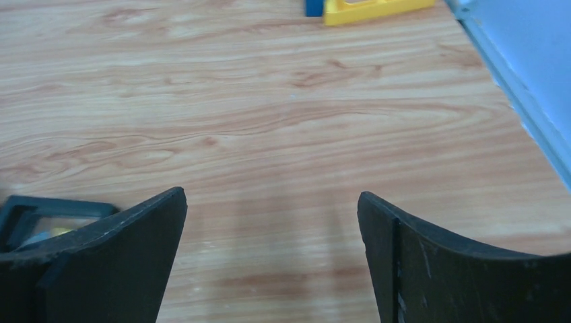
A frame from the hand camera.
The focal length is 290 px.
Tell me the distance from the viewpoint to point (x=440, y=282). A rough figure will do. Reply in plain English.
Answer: Its depth is about 7 cm.
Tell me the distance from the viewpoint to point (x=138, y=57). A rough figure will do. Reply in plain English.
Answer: Its depth is about 29 cm.
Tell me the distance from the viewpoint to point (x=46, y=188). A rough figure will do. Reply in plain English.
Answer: Its depth is about 22 cm.
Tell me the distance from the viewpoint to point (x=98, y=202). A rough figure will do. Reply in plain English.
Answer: Its depth is about 19 cm.
